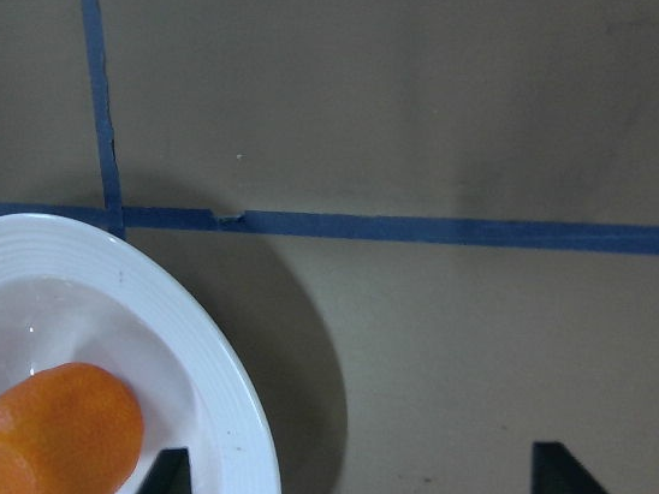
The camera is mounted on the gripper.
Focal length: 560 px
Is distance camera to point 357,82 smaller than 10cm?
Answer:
No.
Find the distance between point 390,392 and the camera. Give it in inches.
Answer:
9.3in from the camera.
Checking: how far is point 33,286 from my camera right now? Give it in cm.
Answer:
Somewhere near 26.3cm.
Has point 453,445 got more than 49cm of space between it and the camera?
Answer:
No.
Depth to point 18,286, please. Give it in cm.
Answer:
Roughly 26.4cm.
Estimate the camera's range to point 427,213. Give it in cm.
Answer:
Roughly 21.4cm from the viewpoint.
